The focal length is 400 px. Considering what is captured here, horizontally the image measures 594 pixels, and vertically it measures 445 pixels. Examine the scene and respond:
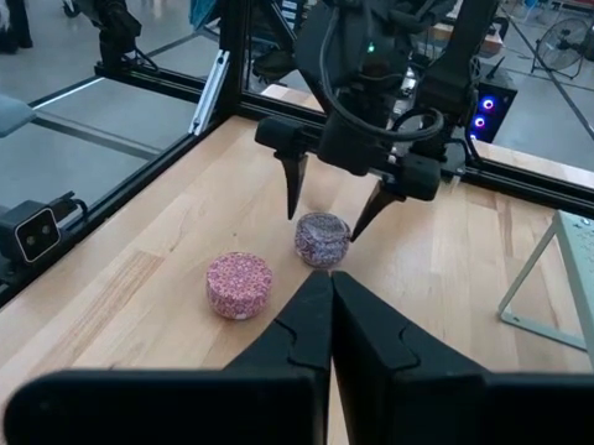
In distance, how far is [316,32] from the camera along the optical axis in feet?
1.061

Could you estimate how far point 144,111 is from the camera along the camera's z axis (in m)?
2.327

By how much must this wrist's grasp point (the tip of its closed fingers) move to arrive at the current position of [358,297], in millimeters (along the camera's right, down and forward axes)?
(3, -2, -23)

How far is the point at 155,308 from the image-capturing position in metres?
0.383

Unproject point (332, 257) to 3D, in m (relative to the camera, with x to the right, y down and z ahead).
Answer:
(0.039, 0.039, 0.448)

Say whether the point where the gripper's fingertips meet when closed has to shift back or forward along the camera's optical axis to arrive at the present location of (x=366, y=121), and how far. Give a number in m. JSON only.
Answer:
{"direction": "forward", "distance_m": 0.242}

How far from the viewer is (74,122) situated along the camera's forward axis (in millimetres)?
2117

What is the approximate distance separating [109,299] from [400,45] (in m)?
0.346

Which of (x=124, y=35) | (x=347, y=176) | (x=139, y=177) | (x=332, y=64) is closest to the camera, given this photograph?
(x=332, y=64)

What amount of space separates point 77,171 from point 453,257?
1771 millimetres

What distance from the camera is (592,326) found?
27.0cm

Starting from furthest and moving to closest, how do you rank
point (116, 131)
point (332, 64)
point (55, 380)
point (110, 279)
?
1. point (116, 131)
2. point (110, 279)
3. point (332, 64)
4. point (55, 380)

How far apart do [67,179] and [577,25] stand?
5.540 metres

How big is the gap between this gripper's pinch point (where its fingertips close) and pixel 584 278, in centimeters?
28.5

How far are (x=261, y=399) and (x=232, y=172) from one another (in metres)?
0.564

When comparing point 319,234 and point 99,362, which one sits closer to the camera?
point 99,362

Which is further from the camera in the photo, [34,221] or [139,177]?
[139,177]

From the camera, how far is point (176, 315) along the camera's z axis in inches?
14.94

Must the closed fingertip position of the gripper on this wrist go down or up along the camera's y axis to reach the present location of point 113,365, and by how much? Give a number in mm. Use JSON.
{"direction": "down", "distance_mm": 101}

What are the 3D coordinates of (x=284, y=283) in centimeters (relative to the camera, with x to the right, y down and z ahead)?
(-1.4, 6.6, 43.3)

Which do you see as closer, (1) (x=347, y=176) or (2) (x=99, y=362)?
(2) (x=99, y=362)

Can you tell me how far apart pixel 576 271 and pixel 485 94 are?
8.131 ft

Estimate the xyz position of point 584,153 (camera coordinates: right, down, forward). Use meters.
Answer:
(2.049, -0.489, 2.840)

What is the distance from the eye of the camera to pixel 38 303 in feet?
1.205

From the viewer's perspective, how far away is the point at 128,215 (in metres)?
0.478

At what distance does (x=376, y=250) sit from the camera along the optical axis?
0.498 meters

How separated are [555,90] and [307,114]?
4214 mm
